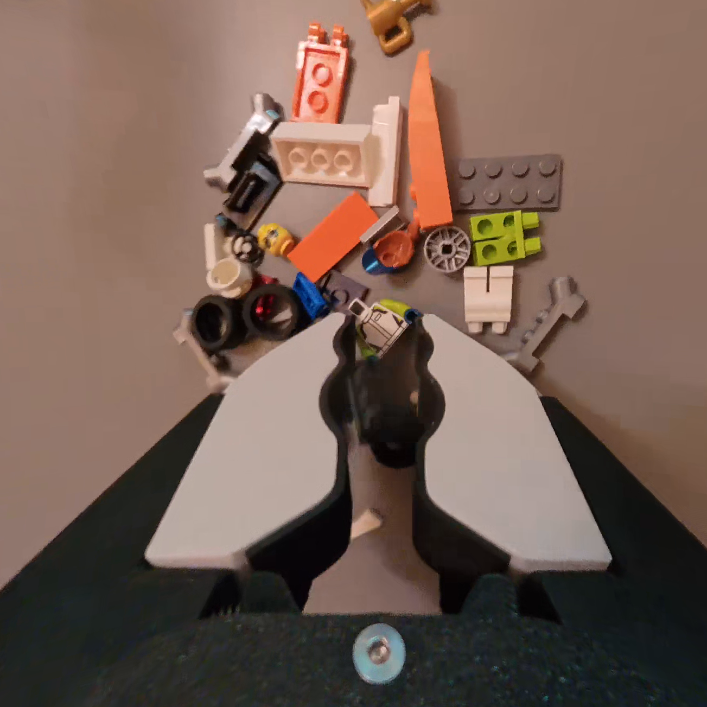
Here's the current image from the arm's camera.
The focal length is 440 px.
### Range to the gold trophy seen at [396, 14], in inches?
Somewhere near 5.2 inches.

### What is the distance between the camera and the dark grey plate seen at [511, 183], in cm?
The camera is 13.4 centimetres from the dark grey plate seen at [511, 183].

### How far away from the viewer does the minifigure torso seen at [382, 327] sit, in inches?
It's about 5.5 inches away.

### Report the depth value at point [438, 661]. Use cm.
Maybe 4.8 centimetres.

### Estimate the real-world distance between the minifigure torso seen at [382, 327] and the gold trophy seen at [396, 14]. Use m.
Best guess: 0.096 metres.

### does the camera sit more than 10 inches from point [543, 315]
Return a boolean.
False

